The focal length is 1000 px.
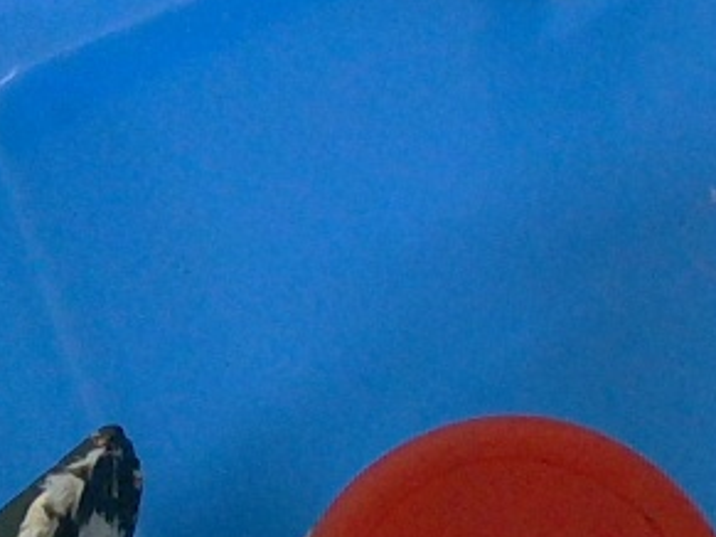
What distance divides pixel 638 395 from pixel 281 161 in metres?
0.082

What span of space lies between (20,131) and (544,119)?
105mm

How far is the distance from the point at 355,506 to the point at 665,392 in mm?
92

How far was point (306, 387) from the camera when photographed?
0.565 feet

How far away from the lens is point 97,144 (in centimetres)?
20.4

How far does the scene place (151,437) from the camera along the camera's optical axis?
0.565ft

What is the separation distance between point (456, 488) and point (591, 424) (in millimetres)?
83

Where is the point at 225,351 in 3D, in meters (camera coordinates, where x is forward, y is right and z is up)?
(0.178, -0.022, -0.014)

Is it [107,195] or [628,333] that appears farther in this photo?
[107,195]

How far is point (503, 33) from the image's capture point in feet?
0.669

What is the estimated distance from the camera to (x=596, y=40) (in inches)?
7.87

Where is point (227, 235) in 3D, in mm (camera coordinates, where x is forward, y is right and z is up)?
(190, -24, 6)

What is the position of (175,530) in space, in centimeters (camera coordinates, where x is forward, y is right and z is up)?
(16.3, -2.8, -4.2)

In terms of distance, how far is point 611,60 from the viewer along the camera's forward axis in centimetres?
19.7

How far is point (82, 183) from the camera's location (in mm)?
200

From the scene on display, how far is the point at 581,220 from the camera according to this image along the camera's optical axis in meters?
0.180

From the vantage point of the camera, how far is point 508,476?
85 millimetres

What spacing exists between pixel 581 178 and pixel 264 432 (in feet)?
0.243

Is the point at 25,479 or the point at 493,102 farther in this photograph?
the point at 493,102

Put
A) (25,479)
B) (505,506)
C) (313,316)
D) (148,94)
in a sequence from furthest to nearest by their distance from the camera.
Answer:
(148,94) → (313,316) → (25,479) → (505,506)

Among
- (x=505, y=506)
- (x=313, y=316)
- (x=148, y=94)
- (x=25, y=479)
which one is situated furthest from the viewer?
(x=148, y=94)

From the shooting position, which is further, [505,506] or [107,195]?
[107,195]

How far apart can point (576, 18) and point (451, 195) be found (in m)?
0.051
